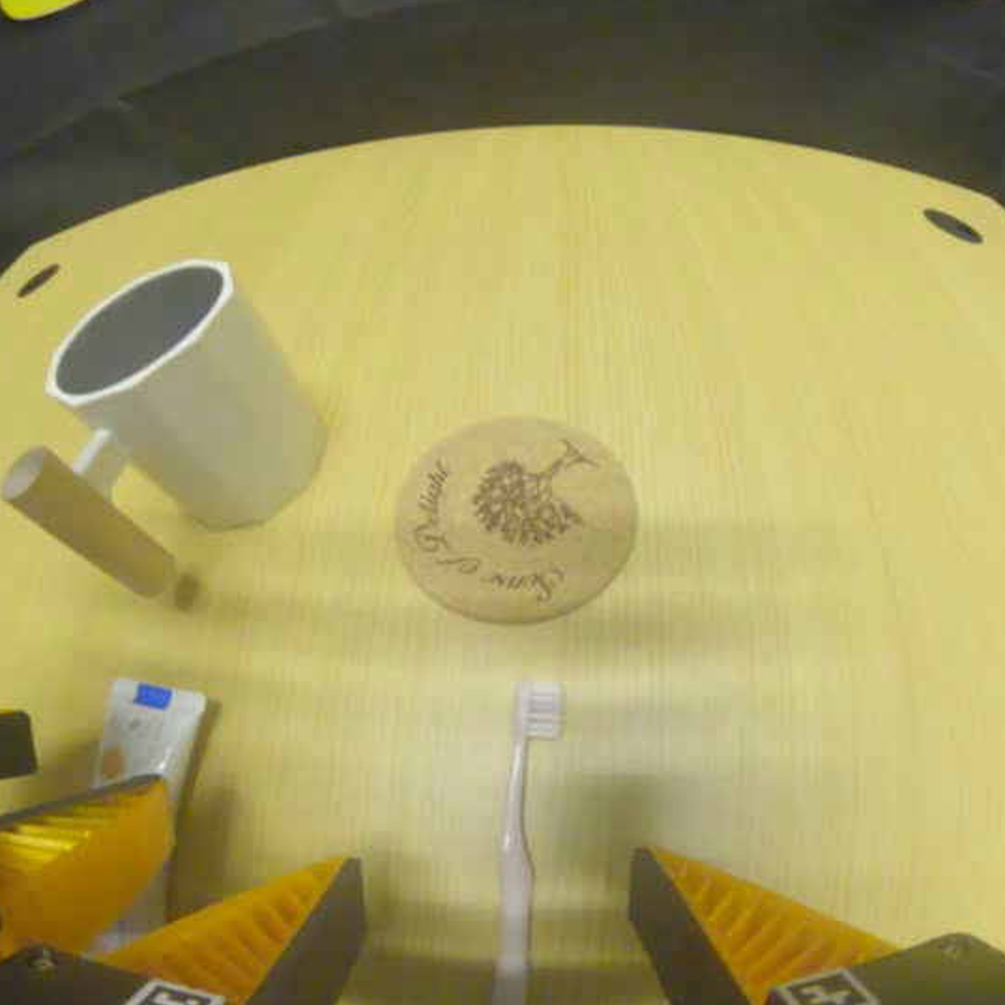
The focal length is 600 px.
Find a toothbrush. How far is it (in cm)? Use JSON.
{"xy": [538, 695], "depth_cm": 19.6}
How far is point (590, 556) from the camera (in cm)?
21.5
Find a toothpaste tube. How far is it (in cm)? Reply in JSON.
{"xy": [156, 713], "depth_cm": 18.6}
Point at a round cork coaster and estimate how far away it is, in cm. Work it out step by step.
Location: (513, 523)
Edges: (395, 521), (635, 521)
Span in the image = 635 - 395 = 240 px
True span ≈ 9.1 cm
Depth = focal length × true span / span in the image = 600 × 9.1 / 240 = 22.8 cm
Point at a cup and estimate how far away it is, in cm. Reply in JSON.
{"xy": [171, 377], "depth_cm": 15.1}
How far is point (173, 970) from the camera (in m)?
0.078
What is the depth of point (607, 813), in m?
0.181
